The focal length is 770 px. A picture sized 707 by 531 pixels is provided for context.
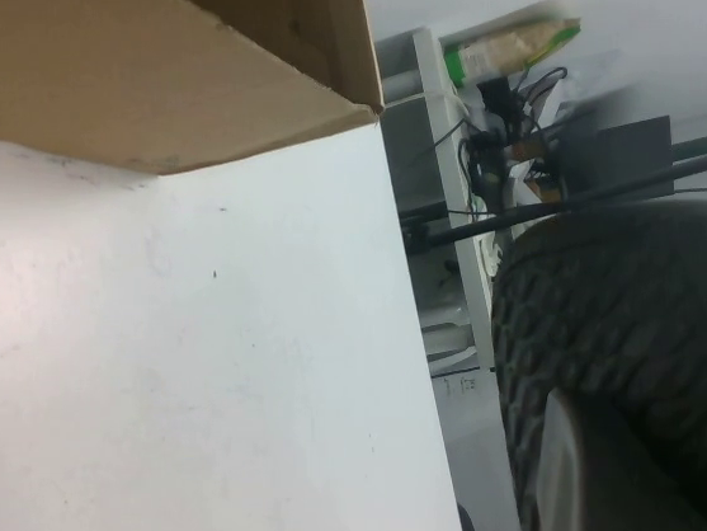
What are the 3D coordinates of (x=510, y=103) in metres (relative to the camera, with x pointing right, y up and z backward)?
(0.332, 0.341, -1.639)

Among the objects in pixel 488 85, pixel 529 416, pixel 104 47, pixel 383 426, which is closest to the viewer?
pixel 529 416

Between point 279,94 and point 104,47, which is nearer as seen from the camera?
point 104,47

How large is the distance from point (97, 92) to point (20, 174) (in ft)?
0.243

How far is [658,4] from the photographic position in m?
1.433

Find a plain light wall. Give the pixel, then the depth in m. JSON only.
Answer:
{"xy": [669, 22], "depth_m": 1.532}

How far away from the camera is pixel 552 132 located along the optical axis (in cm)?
195.7

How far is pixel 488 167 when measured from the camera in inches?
63.32

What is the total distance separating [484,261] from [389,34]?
422 millimetres

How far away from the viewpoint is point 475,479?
2815 mm

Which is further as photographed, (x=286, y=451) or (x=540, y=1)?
(x=540, y=1)

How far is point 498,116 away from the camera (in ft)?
5.412

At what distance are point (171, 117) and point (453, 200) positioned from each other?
1.090 metres

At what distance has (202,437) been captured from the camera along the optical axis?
15.51 inches

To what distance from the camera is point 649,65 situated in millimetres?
1782

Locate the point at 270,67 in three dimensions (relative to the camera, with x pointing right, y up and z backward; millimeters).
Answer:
(-28, 68, -268)

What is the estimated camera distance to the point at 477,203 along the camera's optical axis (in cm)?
145.6

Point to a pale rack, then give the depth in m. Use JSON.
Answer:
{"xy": [446, 198], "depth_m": 1.373}

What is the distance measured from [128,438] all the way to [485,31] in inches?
48.56
